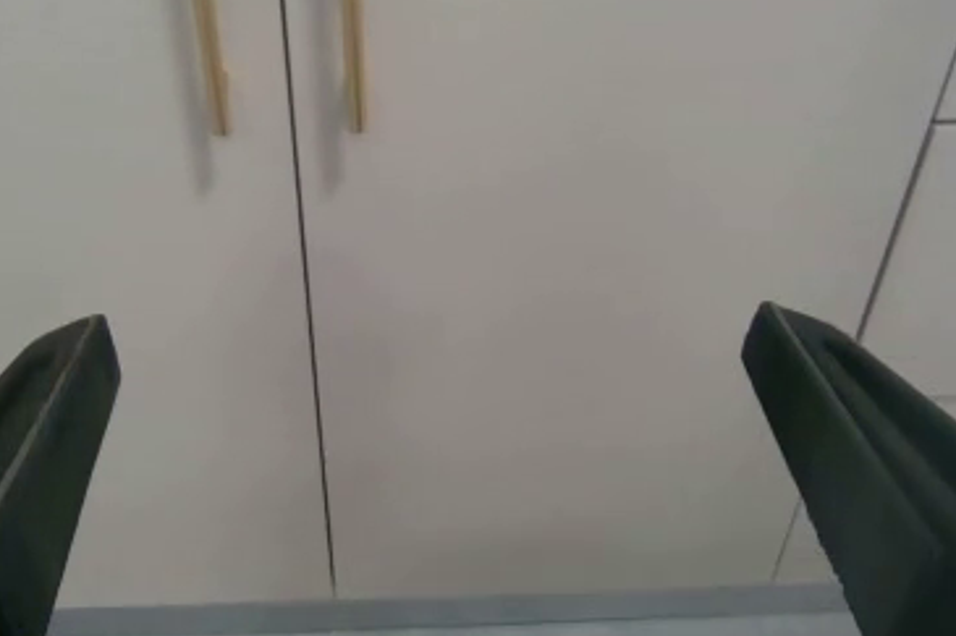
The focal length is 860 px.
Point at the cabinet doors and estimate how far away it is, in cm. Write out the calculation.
Position in the image: (585, 210)
Endpoints: (312, 246), (881, 246)
Apparent size = 881 - 312 = 569 px
Actual size ≈ 39.0 cm
Distance = focal length × actual size / apparent size = 860 × 39.0 / 569 = 58.9 cm
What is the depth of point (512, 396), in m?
0.66
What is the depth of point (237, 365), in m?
0.63
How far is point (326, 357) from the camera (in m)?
0.63
